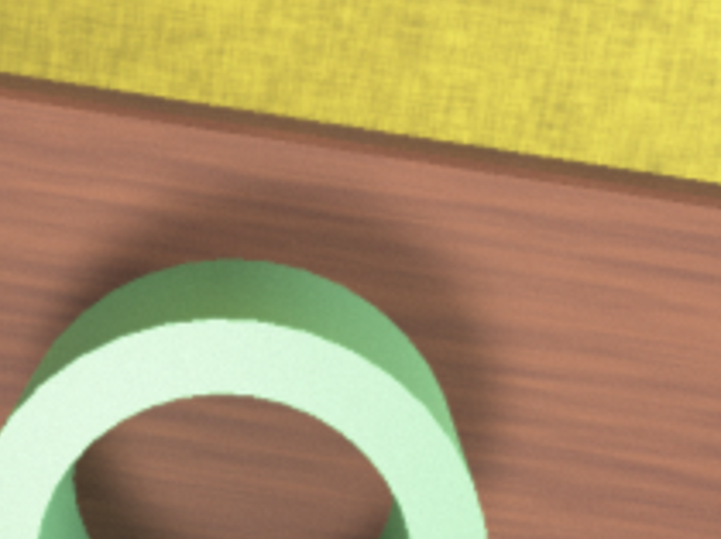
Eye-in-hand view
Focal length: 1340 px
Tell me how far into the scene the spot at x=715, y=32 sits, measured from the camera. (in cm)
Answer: roughly 105.6 cm
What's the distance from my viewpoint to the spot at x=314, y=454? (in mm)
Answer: roughly 317 mm
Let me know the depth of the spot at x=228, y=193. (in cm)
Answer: roughly 30.1 cm
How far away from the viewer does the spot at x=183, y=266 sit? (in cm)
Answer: roughly 30.2 cm
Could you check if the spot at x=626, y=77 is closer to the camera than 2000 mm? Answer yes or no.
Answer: yes
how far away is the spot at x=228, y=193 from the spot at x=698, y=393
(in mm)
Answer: roughly 118 mm
